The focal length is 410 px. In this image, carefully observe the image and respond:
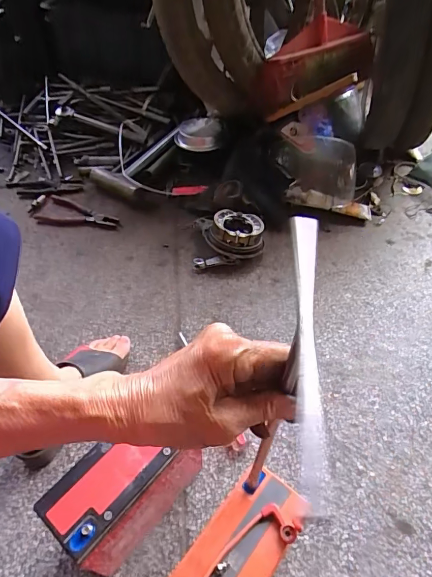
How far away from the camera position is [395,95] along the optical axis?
0.938 meters

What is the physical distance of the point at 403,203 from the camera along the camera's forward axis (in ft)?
3.508

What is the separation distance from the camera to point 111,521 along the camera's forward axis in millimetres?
422

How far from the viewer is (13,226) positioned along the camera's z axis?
15.60 inches

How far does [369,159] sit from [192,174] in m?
0.515

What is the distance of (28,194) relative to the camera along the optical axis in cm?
104.7

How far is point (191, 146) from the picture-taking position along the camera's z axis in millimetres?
1071

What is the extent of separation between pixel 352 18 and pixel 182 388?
1379 millimetres

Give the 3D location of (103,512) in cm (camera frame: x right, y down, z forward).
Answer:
(-11.7, 23.3, 42.3)

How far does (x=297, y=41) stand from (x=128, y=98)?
1.868 ft

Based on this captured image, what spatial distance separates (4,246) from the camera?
377mm

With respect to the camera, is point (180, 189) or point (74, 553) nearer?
point (74, 553)

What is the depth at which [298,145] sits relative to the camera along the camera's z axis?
41.46 inches

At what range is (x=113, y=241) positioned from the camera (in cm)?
93.3

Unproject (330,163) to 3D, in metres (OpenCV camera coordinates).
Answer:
(0.314, -0.345, 1.119)

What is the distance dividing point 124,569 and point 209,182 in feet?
2.815

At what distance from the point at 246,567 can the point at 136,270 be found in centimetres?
59.6

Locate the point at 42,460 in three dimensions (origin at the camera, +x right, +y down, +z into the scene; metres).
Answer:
(-0.253, 0.251, 0.593)

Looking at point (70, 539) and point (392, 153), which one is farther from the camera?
point (392, 153)

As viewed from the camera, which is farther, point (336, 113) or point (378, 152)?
point (378, 152)

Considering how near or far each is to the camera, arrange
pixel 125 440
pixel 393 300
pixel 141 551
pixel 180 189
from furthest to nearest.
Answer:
pixel 180 189, pixel 393 300, pixel 141 551, pixel 125 440

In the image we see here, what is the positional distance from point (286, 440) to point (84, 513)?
13.15 inches

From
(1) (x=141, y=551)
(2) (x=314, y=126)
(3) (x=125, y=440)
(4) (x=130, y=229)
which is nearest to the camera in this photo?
(3) (x=125, y=440)
